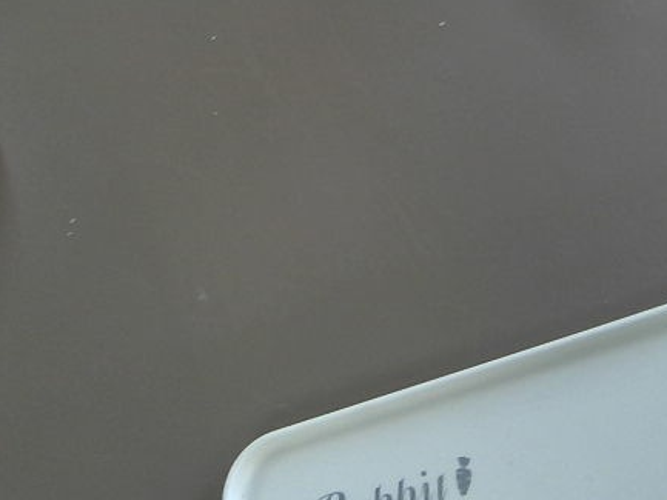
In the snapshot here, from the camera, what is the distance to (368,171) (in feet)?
1.189

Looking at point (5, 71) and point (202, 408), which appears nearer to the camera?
point (202, 408)

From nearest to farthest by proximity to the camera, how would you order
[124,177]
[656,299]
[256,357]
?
[656,299], [256,357], [124,177]

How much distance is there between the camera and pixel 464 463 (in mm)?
332

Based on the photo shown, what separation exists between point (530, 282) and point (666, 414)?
81 millimetres

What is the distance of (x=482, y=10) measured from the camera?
1.194 feet

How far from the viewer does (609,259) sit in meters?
0.336

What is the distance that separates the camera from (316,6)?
0.380 metres

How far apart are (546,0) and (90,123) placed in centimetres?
25.2

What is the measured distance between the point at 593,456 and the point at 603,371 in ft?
0.122

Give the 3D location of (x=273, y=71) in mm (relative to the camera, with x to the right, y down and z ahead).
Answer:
(-32, -96, 379)

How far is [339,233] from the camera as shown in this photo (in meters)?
0.360

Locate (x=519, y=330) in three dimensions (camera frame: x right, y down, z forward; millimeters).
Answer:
(88, 38, 339)

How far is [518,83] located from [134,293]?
0.224 metres

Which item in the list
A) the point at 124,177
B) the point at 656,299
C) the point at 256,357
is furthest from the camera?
the point at 124,177

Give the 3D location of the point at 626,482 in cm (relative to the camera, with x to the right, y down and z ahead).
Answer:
(12.8, 10.2, 31.8)

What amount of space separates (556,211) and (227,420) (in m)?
0.190

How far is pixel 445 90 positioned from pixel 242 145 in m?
0.110

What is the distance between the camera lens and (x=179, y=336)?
1.206 ft

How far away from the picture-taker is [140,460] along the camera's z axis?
36.2cm

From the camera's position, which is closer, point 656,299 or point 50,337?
point 656,299

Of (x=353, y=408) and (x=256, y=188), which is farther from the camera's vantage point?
(x=256, y=188)

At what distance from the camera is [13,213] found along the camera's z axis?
1.292ft
